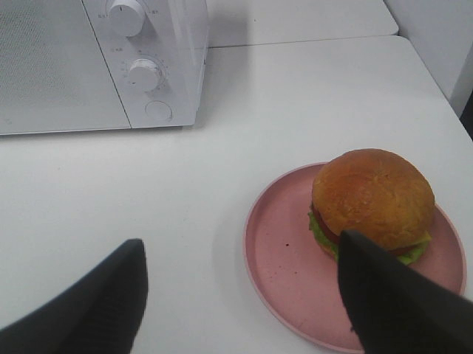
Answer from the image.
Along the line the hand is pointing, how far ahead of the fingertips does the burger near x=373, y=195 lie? Roughly 18.2 cm.
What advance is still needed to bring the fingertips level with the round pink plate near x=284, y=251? Roughly 23.0 cm.
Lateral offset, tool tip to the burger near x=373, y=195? 12.0 cm right.
